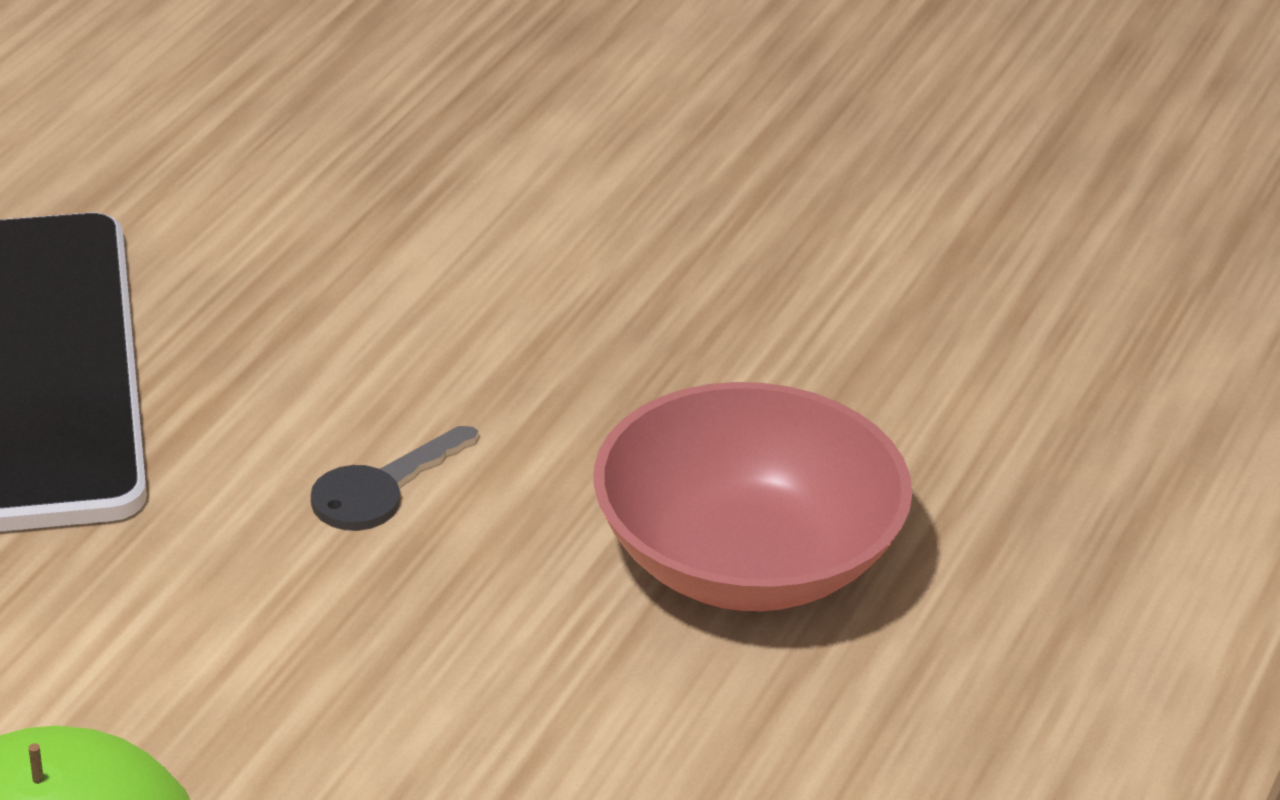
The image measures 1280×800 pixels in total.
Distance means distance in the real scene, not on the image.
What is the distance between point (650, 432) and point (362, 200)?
17.2 cm

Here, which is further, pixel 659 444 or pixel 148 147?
pixel 148 147

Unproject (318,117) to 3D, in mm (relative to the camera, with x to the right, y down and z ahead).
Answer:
(-108, -95, 1000)

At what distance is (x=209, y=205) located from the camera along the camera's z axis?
37.67 inches

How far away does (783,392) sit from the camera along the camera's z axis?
845 millimetres

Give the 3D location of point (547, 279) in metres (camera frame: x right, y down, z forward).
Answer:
(-0.029, -0.038, 0.931)

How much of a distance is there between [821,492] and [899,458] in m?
0.029

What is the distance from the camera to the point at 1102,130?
1.010 meters

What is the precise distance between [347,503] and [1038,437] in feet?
0.673

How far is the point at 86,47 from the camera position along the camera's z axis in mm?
1029

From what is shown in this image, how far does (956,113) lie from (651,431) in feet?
0.763

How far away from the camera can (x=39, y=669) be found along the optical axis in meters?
0.785

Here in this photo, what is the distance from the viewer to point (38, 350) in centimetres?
88.0

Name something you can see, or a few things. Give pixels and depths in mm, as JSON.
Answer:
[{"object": "bowl", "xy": [752, 493], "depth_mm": 846}]

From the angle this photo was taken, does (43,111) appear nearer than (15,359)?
No

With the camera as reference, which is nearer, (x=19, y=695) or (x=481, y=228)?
(x=19, y=695)

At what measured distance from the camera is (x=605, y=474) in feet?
2.671

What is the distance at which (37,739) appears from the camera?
2.209ft
